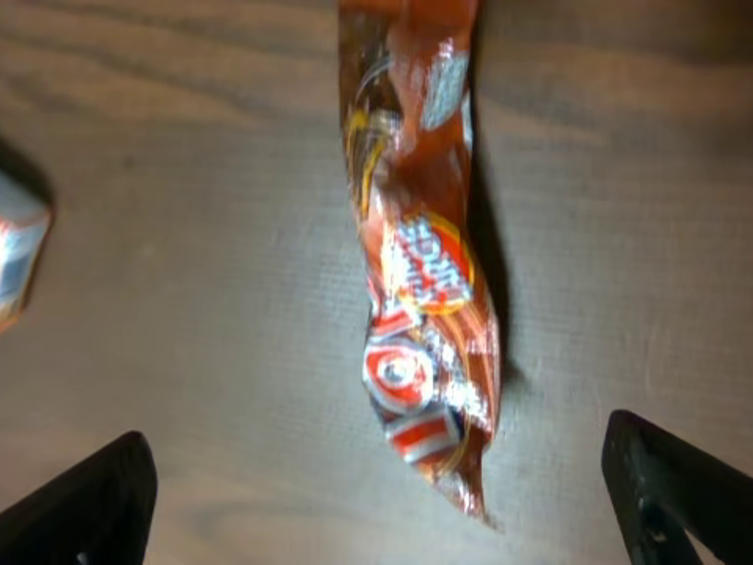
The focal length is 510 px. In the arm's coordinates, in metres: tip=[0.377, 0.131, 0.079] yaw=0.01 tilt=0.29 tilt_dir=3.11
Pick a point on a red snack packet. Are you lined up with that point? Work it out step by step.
Red snack packet: at (433, 358)
Spot straight below the gripper: (427, 315)
Offset right in the image ≈ 0.003 m
Offset up in the image ≈ -0.015 m
Image right, in the arm's axes = (cos(yaw), sin(yaw)) = (cos(0.01), sin(0.01)) = (1.000, 0.010)
Image up, in the arm's axes = (-sin(yaw), cos(yaw)) = (-0.010, 1.000)
Move = offset right · image right + offset up · image up = 0.003 · (1.000, 0.010) + (-0.015) · (-0.010, 1.000) = (0.003, -0.015) m
New position = tip + move = (0.377, 0.131) + (0.003, -0.015) = (0.380, 0.116) m
Distance to move = √(0.003² + (-0.015)²) = 0.015 m
Lined up (within 0.02 m)? 0.015 < 0.02, so yes
